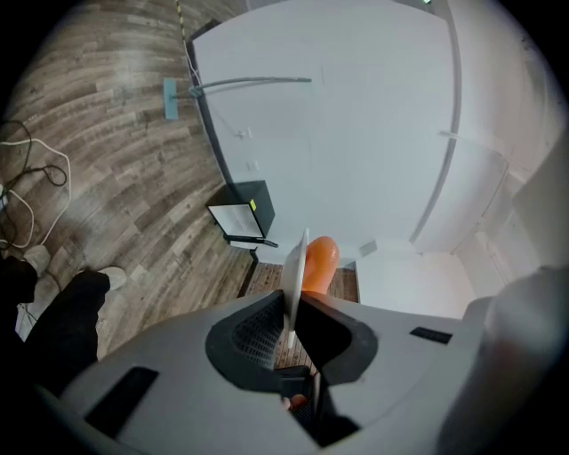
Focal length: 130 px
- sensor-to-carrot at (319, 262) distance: 10.8 cm.
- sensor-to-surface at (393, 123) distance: 66.2 cm.
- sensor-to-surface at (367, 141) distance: 81.2 cm.
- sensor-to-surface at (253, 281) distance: 168.9 cm.
